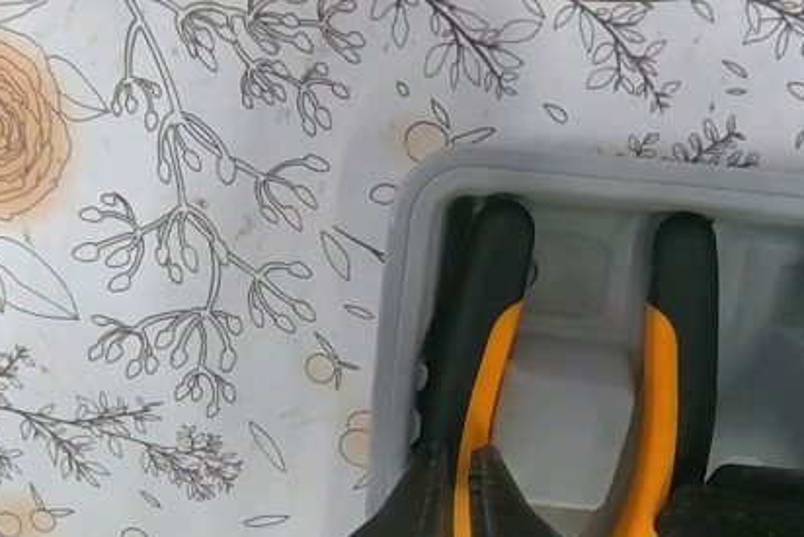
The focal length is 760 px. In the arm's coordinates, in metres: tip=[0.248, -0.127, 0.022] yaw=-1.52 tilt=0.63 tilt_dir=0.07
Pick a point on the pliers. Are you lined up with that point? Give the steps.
Pliers: pixel (482, 282)
Spot straight below the gripper: (461, 425)
Error right in the picture ≈ 0.005 m
Error up in the picture ≈ 0.036 m
Picture right, in the arm's axes = (cos(yaw), sin(yaw)) = (cos(-1.52), sin(-1.52)) = (0.051, -0.999)
Picture up, in the arm's axes = (-sin(yaw), cos(yaw)) = (0.999, 0.051)
Move = error right × picture right + error up × picture up = 0.005 × (0.051, -0.999) + 0.036 × (0.999, 0.051) = (0.036, -0.003) m
New position = tip + move = (0.248, -0.127) + (0.036, -0.003) = (0.284, -0.130) m
Distance to move = √(0.036² + (-0.003)²) = 0.036 m
Lined up (within 0.02 m)? 0.036 ≥ 0.02, so no
